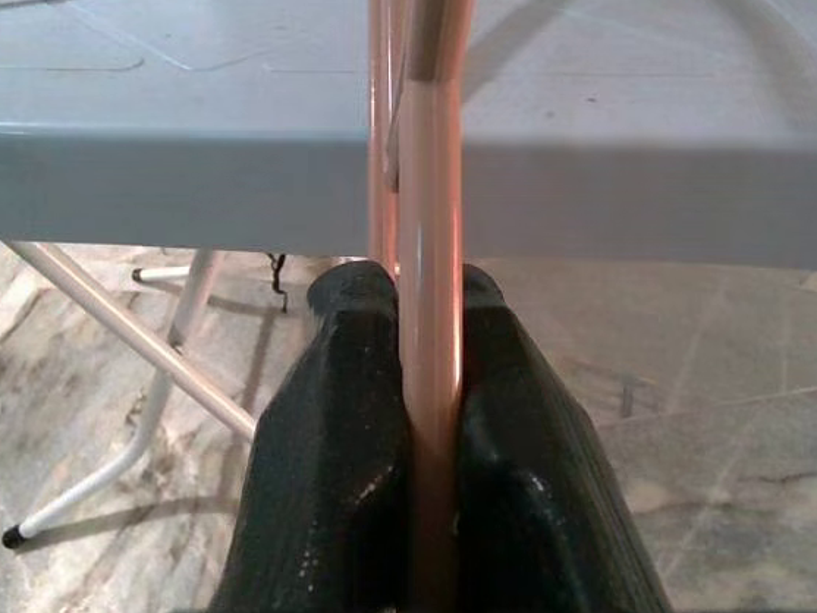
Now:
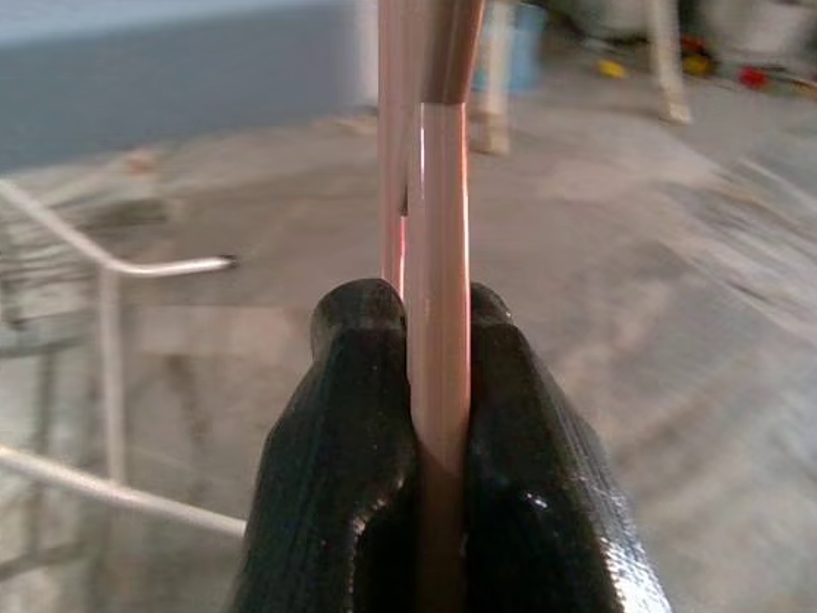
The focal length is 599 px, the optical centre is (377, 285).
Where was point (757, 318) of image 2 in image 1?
out of view
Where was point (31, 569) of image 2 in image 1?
[217, 513]
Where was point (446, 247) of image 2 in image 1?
moved
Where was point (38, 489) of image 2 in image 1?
[238, 441]
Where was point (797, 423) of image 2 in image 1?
out of view
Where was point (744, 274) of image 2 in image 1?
out of view
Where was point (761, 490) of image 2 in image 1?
out of view
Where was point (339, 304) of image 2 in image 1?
on the gripper
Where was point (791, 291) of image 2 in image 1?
out of view
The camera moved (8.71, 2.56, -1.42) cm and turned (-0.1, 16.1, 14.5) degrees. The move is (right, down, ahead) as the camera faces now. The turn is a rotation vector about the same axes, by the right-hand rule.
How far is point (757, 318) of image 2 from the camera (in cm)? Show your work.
Same point in image 1: out of view, so can't triangulate
Estimated depth ≈ 105.3 cm
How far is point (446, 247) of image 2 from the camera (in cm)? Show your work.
Same point in image 1: it moved, so can't triangulate
Estimated depth ≈ 6.6 cm
